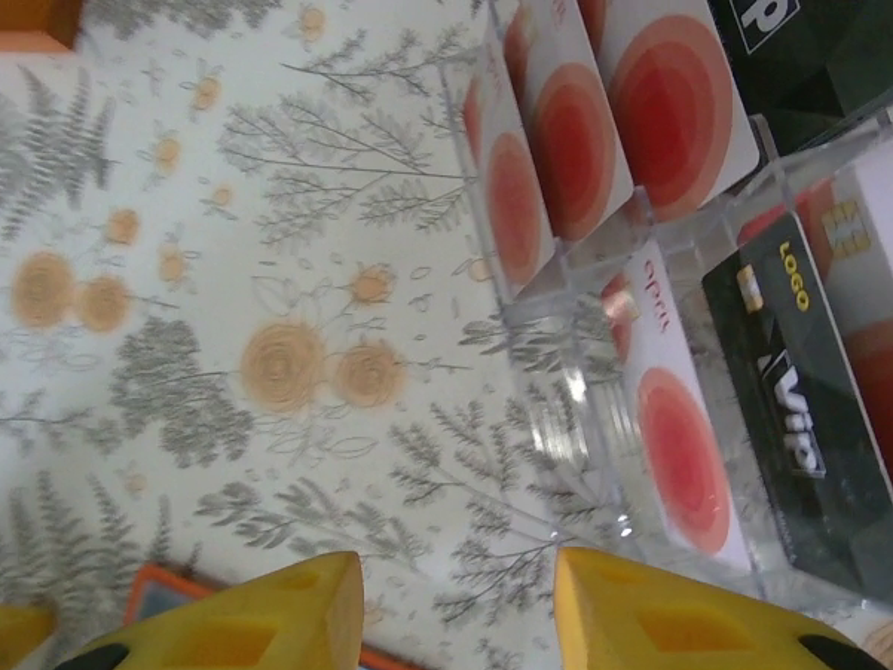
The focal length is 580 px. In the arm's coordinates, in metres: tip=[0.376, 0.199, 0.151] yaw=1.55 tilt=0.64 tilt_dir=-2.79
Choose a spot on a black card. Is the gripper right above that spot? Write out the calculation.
Black card: at (841, 531)
Where the gripper would land: (545, 498)
Error right in the picture ≈ 0.076 m
Error up in the picture ≈ 0.000 m
Picture right, in the arm's axes = (cos(yaw), sin(yaw)) = (cos(1.55), sin(1.55)) = (0.021, 1.000)
Picture up, in the arm's axes = (-sin(yaw), cos(yaw)) = (-1.000, 0.021)
Move = error right * picture right + error up * picture up = 0.076 * (0.021, 1.000) + 0.000 * (-1.000, 0.021) = (0.002, 0.076) m
New position = tip + move = (0.376, 0.199) + (0.002, 0.076) = (0.378, 0.275) m
Length of the move = sqrt(0.002^2 + 0.076^2) = 0.076 m
Lined up (within 0.02 m)? 0.076 >= 0.02, so no
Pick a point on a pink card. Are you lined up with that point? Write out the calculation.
Pink card: at (557, 85)
Where the gripper would land: (545, 498)
Error right in the picture ≈ 0.015 m
Error up in the picture ≈ 0.134 m
Picture right, in the arm's axes = (cos(yaw), sin(yaw)) = (cos(1.55), sin(1.55)) = (0.021, 1.000)
Picture up, in the arm's axes = (-sin(yaw), cos(yaw)) = (-1.000, 0.021)
Move = error right * picture right + error up * picture up = 0.015 * (0.021, 1.000) + 0.134 * (-1.000, 0.021) = (-0.134, 0.018) m
New position = tip + move = (0.376, 0.199) + (-0.134, 0.018) = (0.242, 0.217) m
Length of the move = sqrt((-0.134)^2 + 0.018^2) = 0.135 m
Lined up (within 0.02 m)? 0.135 >= 0.02, so no
